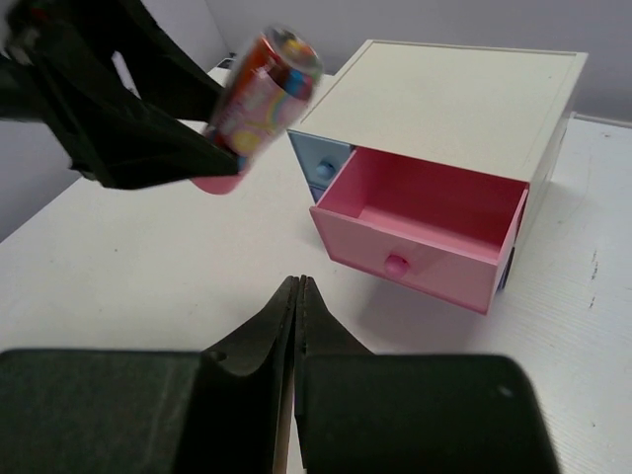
Query: Estimate the camera's range to the spot at 407,69. Tell me briefly.
Result: The range from the camera to the spot at 407,69 is 40.2 centimetres.
Query: Estimate the camera's range to the spot at 44,181. Tell me briefly.
Result: The range from the camera to the spot at 44,181 is 75.2 centimetres.
Query: Estimate the camera's range to the spot at 441,125. Tell me briefly.
Result: The range from the camera to the spot at 441,125 is 33.6 centimetres.
Query: Estimate the camera's range to the spot at 97,455. Tell me briefly.
Result: The range from the camera to the spot at 97,455 is 2.9 centimetres.
Query: Estimate the camera's range to the spot at 423,328. Tell me briefly.
Result: The range from the camera to the spot at 423,328 is 39.7 centimetres.
Query: Estimate the camera's range to the spot at 3,339. Tell me briefly.
Result: The range from the camera to the spot at 3,339 is 54.1 centimetres.
